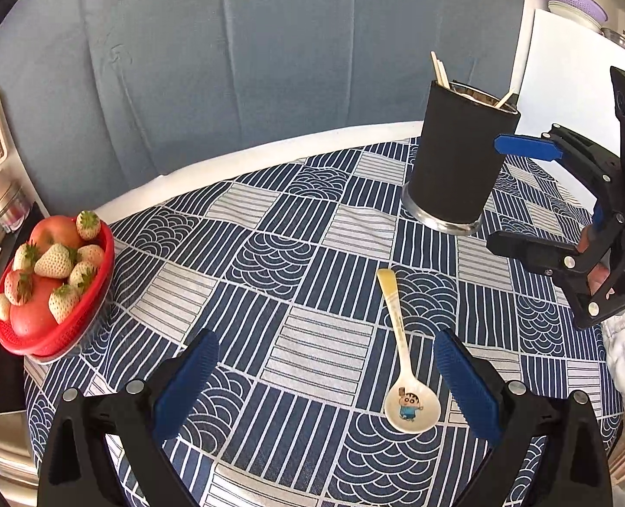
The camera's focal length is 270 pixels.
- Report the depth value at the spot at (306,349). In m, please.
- Around 0.203 m.
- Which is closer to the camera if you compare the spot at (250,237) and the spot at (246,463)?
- It looks like the spot at (246,463) is nearer.
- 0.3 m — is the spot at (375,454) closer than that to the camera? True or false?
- True
